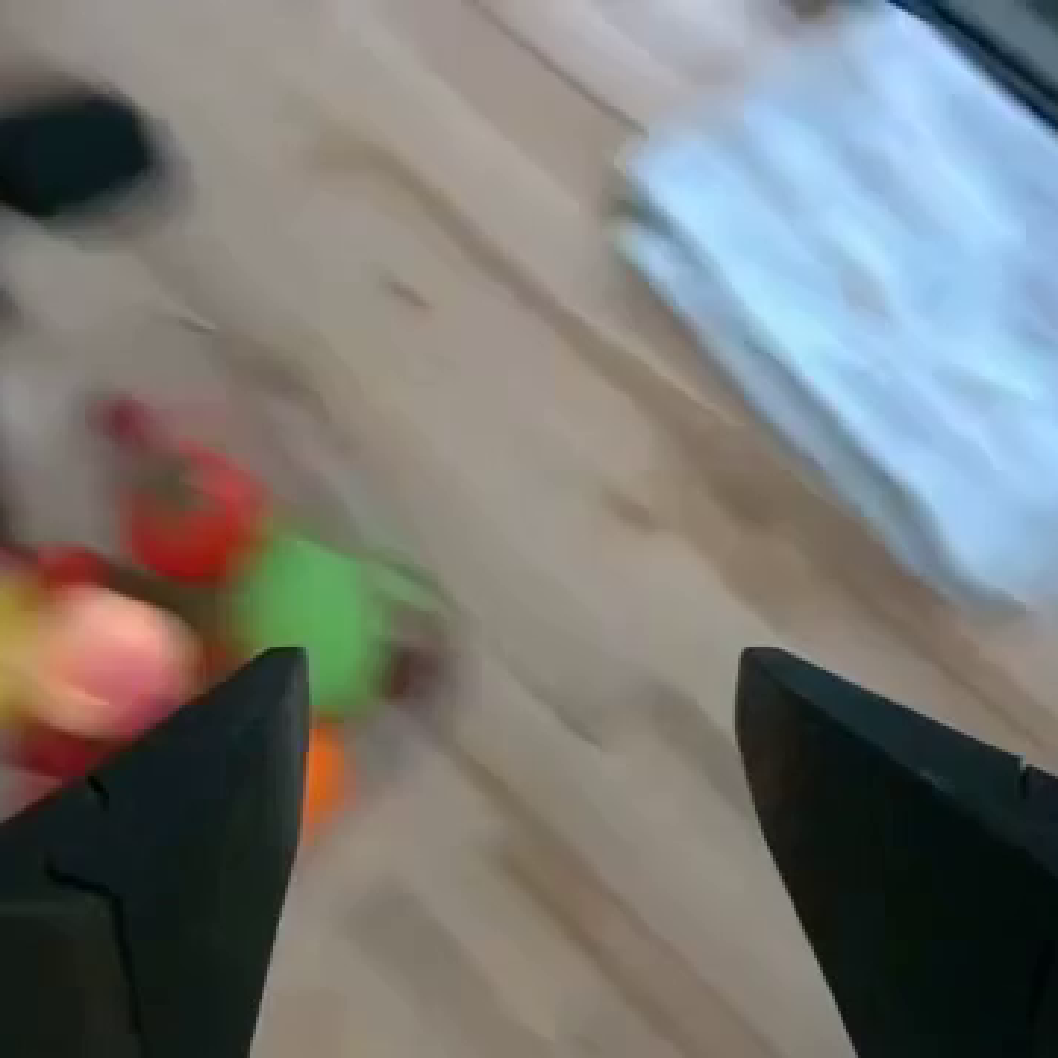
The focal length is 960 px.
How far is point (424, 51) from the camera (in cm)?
47.9
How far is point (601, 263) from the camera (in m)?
0.443
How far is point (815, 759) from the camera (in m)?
0.088
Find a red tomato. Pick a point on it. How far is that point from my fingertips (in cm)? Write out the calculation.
Where the fingertips would meet: at (548, 688), depth ≈ 10.9 cm
Red tomato: at (198, 512), depth ≈ 35.3 cm
Ahead = object depth - fingertip depth = 35.3 - 10.9 = 24.4 cm
Right of the fingertips ≈ -10.5 cm
Down from the fingertips ≈ -2.3 cm
Total distance = √(ahead² + right² + down²) = √(24.4² + (-10.5)² + (-2.3)²) = 26.7 cm
